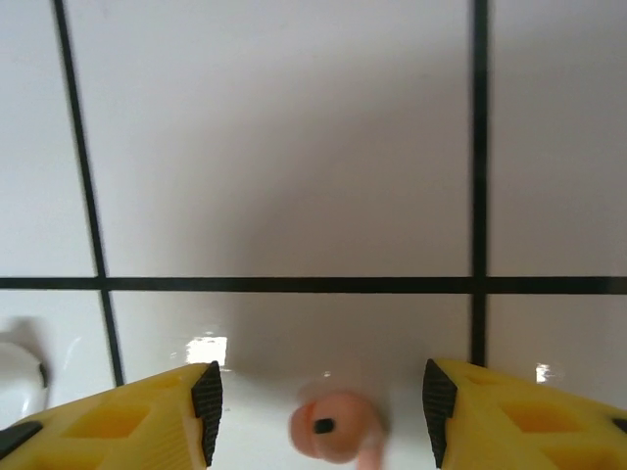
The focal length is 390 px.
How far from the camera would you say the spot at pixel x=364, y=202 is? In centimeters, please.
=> 9 cm.
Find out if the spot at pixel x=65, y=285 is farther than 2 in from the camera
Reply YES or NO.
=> YES.
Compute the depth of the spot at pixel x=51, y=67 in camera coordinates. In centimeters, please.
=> 10 cm.
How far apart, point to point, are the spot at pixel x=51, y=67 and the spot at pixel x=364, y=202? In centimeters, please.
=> 9 cm.
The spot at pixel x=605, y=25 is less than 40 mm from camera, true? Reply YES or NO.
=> NO.
